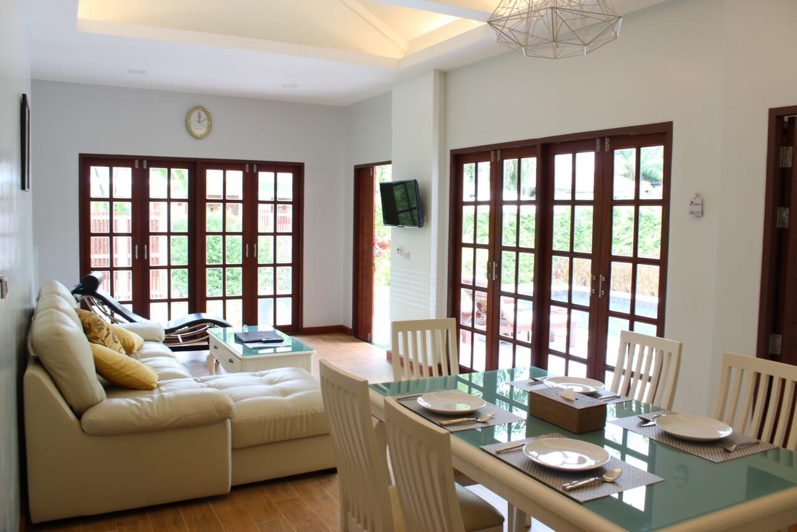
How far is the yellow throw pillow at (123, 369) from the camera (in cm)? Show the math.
Opposite edges: (93, 358), (157, 384)
True size ~ 35.9 cm
Apparent size = sqrt((157 - 93)**2 + (384 - 358)**2) = 69 px
Focal length ~ 640 px
Distance from the camera = focal length * true size / apparent size = 640 * 35.9 / 69 = 333.0 cm
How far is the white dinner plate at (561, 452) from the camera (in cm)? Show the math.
Opposite edges: (522, 447), (608, 462)
True size ~ 26.0 cm
Apparent size = sqrt((608 - 522)**2 + (462 - 447)**2) = 87 px
Distance from the camera = focal length * true size / apparent size = 640 * 26.0 / 87 = 191.3 cm
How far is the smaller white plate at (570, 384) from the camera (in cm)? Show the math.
Opposite edges: (543, 382), (603, 387)
True size ~ 25.5 cm
Apparent size = sqrt((603 - 543)**2 + (387 - 382)**2) = 60 px
Distance from the camera = focal length * true size / apparent size = 640 * 25.5 / 60 = 272.0 cm
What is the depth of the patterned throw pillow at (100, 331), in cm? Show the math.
Opposite edges: (76, 310), (125, 353)
True size ~ 39.5 cm
Apparent size = sqrt((125 - 76)**2 + (353 - 310)**2) = 65 px
Distance from the camera = focal length * true size / apparent size = 640 * 39.5 / 65 = 388.9 cm
